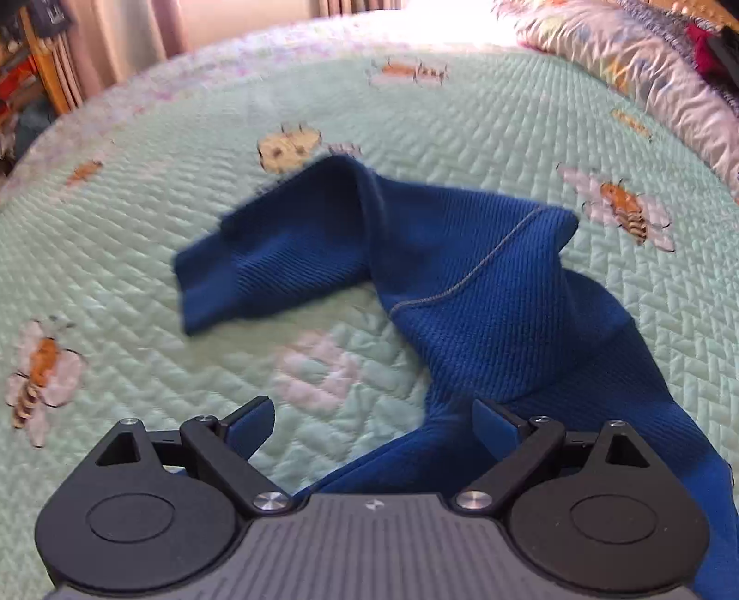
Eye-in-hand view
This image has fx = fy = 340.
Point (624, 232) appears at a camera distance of 25.2cm.
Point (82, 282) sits 24.3cm from the camera.
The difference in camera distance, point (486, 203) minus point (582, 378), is 6.9cm.
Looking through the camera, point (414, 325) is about 19.2cm away.
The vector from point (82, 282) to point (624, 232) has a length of 51.4cm.
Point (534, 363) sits 16.1cm from the camera.
